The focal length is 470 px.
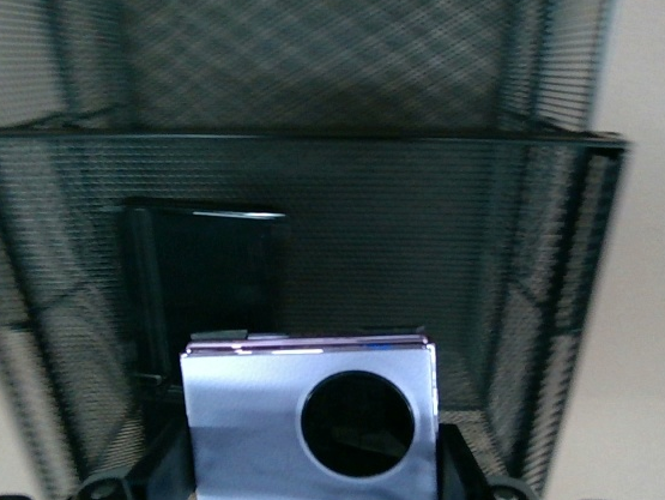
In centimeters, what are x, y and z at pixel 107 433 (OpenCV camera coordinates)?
(-12.9, 10.5, 26.5)

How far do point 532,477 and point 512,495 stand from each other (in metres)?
0.16

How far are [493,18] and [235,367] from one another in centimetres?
26.1

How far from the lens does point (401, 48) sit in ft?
0.96

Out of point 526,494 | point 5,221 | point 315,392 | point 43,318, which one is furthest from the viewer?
point 43,318

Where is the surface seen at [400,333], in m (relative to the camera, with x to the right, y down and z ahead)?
(0.021, 0.026, 0.140)

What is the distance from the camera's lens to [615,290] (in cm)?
34.9

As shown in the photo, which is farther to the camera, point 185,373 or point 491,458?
point 491,458

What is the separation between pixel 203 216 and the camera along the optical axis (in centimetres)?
19.2

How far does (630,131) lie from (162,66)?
311 millimetres

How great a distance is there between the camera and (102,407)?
261mm

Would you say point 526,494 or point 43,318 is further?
point 43,318

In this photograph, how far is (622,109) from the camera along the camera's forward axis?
0.30m

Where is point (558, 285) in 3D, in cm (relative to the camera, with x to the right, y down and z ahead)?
(10.4, 1.7, 20.8)

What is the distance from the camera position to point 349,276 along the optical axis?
0.35 meters

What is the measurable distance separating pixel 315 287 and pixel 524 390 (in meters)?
0.17

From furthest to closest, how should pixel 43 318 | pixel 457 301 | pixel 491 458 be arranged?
1. pixel 457 301
2. pixel 491 458
3. pixel 43 318

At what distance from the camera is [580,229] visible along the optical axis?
194 millimetres

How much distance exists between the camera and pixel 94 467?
0.26 meters

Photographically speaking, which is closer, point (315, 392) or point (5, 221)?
point (315, 392)

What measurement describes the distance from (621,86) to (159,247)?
0.30 m

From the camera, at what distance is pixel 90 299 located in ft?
0.81

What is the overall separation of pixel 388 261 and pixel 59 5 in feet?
0.81
